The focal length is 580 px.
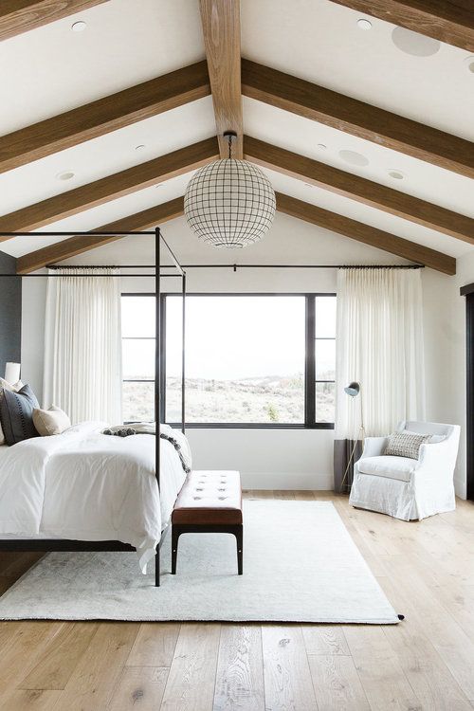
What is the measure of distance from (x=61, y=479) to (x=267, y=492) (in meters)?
3.24

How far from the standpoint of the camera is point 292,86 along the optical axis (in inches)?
153

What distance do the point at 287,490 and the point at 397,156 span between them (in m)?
3.67

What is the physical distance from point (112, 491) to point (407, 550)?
87.3 inches

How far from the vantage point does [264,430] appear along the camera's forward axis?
650 cm

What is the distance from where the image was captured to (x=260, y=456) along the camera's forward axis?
21.3 ft

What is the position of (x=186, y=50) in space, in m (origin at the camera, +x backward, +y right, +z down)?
(-3.63, -0.32, -1.90)

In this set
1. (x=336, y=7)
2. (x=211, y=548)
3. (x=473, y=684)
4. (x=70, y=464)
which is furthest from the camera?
(x=211, y=548)

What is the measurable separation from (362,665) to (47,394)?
4.67m

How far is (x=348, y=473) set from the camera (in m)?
6.26

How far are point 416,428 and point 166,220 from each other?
3.45 metres

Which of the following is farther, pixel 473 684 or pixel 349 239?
pixel 349 239

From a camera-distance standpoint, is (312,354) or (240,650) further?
(312,354)

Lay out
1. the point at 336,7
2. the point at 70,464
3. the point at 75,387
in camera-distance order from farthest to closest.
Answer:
the point at 75,387 → the point at 70,464 → the point at 336,7

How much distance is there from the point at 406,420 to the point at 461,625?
10.8 feet

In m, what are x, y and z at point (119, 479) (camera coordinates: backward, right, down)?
(-3.47, -0.70, 0.74)

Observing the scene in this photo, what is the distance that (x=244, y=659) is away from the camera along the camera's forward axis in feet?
8.71

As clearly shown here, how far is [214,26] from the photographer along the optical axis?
307cm

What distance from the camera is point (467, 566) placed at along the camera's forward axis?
3.90 m

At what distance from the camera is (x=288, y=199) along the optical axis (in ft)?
20.5

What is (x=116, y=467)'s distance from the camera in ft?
11.5

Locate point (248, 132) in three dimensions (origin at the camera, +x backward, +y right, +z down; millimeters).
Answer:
(-4996, 101, -1912)

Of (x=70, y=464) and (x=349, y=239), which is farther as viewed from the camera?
(x=349, y=239)
